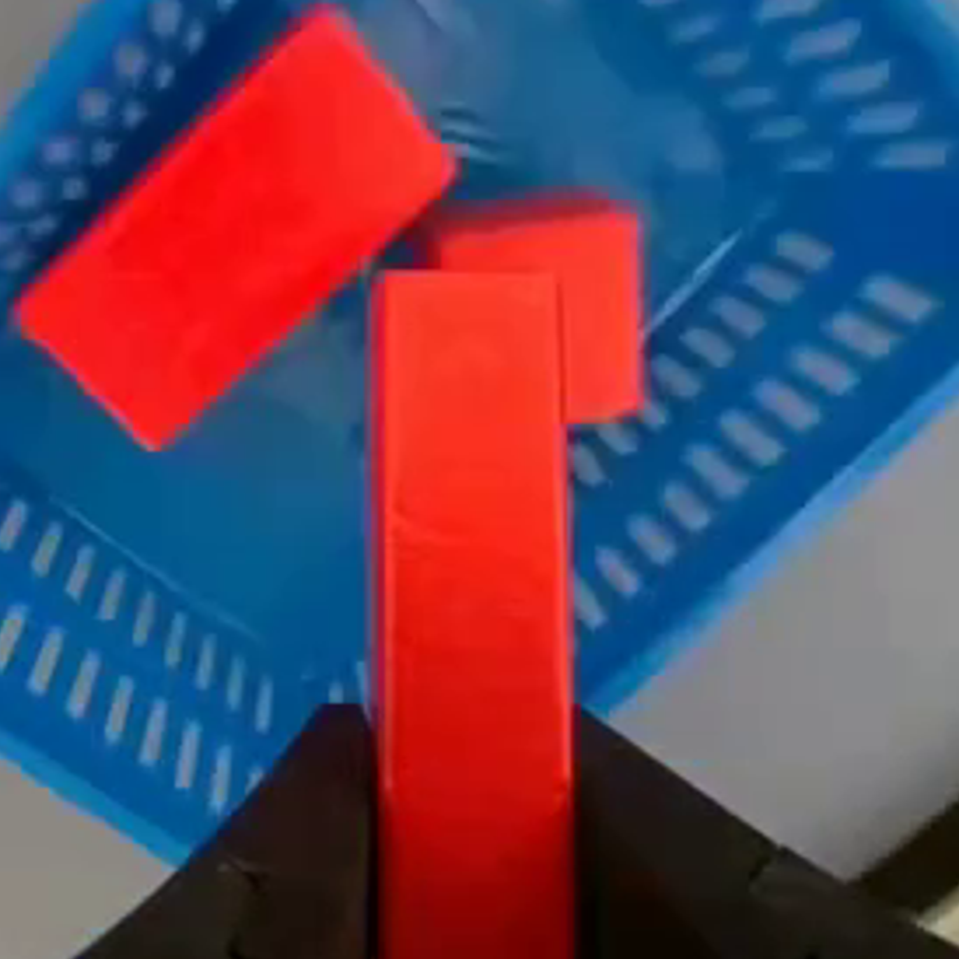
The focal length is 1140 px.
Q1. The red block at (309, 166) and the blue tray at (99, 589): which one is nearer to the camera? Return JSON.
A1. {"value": "red block"}

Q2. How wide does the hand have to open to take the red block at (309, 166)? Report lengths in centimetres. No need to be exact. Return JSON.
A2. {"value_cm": 3}

